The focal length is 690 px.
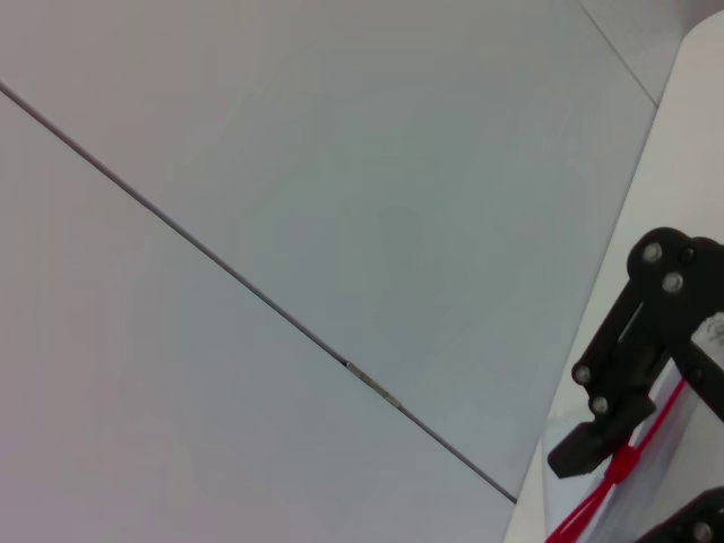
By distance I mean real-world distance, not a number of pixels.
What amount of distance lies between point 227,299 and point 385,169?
0.144 meters

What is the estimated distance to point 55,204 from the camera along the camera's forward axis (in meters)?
0.338

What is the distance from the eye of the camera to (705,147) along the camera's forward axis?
57.8 cm

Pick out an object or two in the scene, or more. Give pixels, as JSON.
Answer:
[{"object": "red strip", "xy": [619, 466]}]

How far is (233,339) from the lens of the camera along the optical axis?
1.250ft

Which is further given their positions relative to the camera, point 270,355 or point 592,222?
point 592,222

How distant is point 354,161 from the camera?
1.452ft

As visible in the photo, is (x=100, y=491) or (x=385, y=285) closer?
(x=100, y=491)

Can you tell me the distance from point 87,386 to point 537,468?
31.1cm

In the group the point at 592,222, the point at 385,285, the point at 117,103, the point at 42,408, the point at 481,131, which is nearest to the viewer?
the point at 42,408

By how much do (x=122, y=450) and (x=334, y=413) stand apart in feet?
0.405

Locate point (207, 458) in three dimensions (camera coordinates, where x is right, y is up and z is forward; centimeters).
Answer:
(-7.7, -9.7, 36.5)

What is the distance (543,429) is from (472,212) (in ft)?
0.553

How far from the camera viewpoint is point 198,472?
14.23 inches

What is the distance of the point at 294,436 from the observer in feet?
1.295

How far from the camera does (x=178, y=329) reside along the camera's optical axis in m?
0.364

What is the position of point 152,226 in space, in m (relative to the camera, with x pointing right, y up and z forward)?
(-0.106, 0.025, 0.363)

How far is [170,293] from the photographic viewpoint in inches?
14.35
